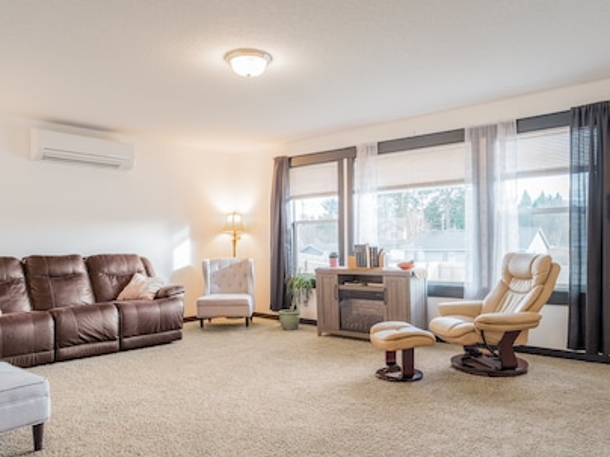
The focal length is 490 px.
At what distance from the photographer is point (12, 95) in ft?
15.3

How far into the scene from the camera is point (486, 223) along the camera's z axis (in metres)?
4.93

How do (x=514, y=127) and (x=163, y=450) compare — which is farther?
(x=514, y=127)

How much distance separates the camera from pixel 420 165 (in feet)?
18.4

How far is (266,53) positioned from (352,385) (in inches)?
101

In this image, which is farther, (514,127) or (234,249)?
(234,249)

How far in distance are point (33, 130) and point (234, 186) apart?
2.90 meters

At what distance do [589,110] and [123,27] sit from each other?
12.7ft

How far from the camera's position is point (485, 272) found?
491 centimetres

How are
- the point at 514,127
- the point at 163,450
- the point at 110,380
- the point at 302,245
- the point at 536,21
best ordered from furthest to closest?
the point at 302,245, the point at 514,127, the point at 110,380, the point at 536,21, the point at 163,450

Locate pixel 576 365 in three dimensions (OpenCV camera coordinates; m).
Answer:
(2.37, 1.20, 4.14)

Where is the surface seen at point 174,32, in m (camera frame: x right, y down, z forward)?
(-0.86, -1.29, 3.30)

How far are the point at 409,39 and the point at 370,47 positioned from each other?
288 mm

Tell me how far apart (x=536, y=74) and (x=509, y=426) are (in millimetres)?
2936

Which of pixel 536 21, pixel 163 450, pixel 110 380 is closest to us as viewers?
pixel 163 450

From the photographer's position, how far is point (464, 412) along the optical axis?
3.04 meters

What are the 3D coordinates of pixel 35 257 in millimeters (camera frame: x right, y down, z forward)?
(-2883, 315, 5302)

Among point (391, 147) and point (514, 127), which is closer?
point (514, 127)

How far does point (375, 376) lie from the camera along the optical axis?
3.93 meters

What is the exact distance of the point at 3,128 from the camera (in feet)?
17.7

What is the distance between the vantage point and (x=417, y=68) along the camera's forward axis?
4.02 meters

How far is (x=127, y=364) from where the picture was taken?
4.56 m

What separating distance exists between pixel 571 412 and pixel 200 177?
18.4 ft
